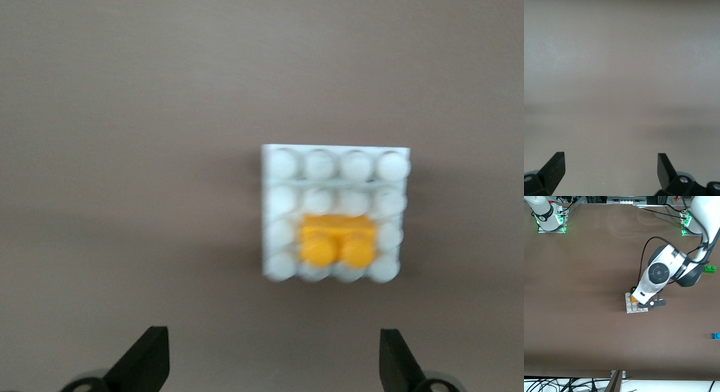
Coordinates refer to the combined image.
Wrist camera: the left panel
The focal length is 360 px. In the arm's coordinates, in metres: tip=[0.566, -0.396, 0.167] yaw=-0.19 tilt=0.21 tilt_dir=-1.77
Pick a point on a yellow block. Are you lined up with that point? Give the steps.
Yellow block: at (338, 236)
Going straight down, the gripper lands at: (287, 214)
Offset right in the image: about 0.043 m
Offset up in the image: about -0.010 m
Image right, in the arm's axes = (cos(yaw), sin(yaw)) = (cos(-0.19), sin(-0.19)) = (0.982, -0.189)
Image up, in the arm's axes = (-sin(yaw), cos(yaw)) = (0.189, 0.982)
Move = offset right * image right + offset up * image up = 0.043 * (0.982, -0.189) + (-0.010) * (0.189, 0.982) = (0.040, -0.018) m
Target = tip + move = (0.566, -0.396) + (0.040, -0.018) = (0.606, -0.414) m
Distance to move = sqrt(0.040^2 + (-0.018)^2) = 0.044 m
Lined up (within 0.02 m)? 0.044 >= 0.02, so no
